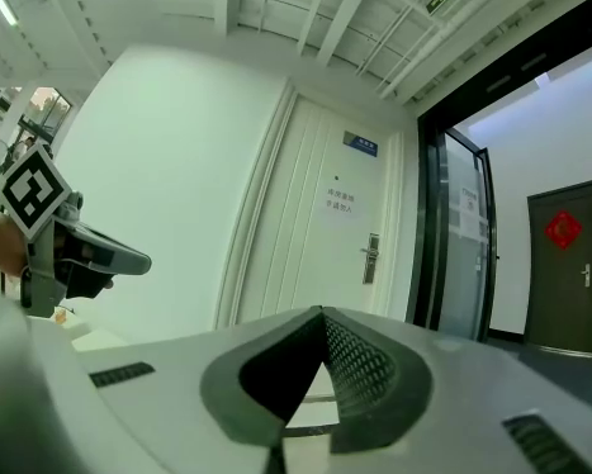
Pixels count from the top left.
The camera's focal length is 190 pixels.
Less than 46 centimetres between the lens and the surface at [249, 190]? No.
